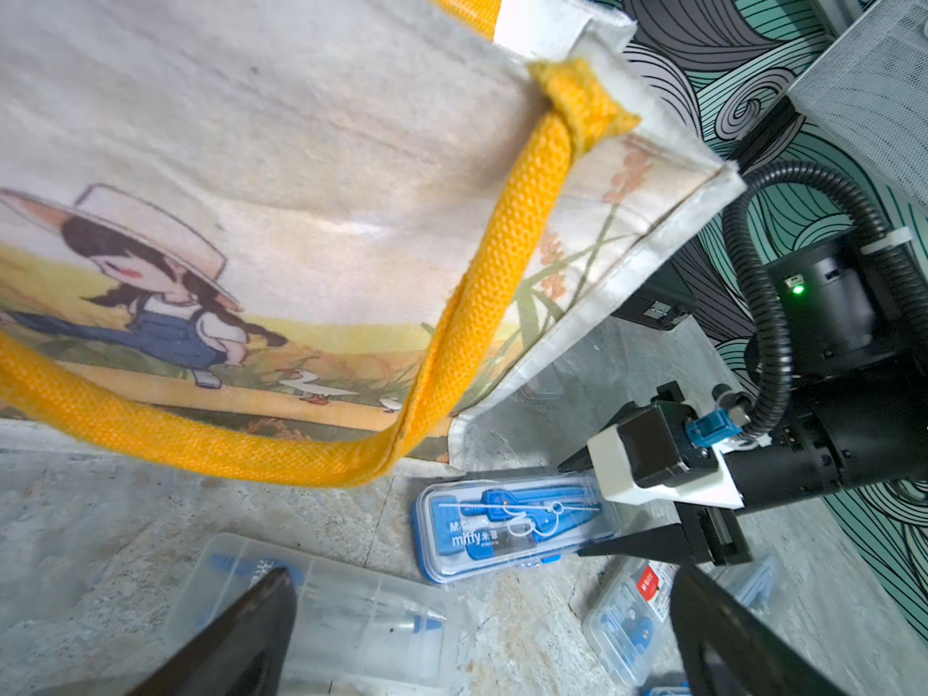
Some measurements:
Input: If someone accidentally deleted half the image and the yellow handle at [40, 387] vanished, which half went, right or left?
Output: Left.
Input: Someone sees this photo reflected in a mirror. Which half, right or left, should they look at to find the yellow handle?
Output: Right.
